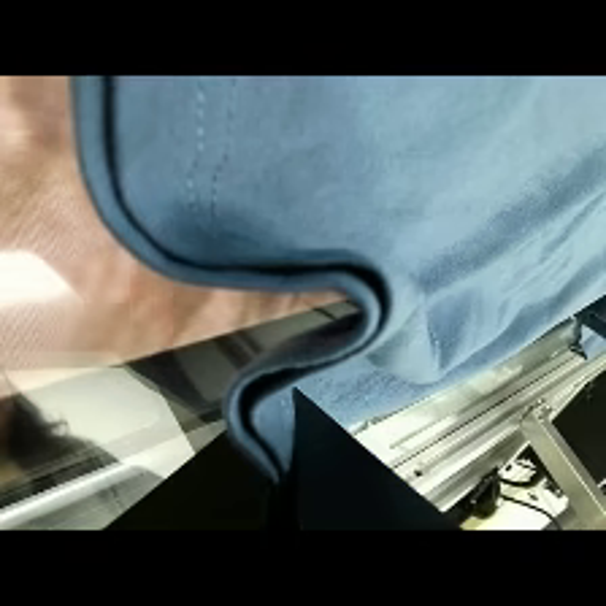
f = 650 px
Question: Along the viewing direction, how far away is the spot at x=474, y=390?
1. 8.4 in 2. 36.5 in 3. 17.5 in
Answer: 3.

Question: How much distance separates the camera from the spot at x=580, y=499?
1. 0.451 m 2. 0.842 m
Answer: 1.

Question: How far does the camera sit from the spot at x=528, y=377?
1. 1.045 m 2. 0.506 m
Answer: 2.

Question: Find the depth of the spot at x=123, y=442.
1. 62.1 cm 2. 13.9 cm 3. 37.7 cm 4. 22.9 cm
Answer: 4.

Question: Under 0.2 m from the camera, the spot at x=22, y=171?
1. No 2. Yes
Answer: 2.

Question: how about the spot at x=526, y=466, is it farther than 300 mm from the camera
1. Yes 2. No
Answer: 1.

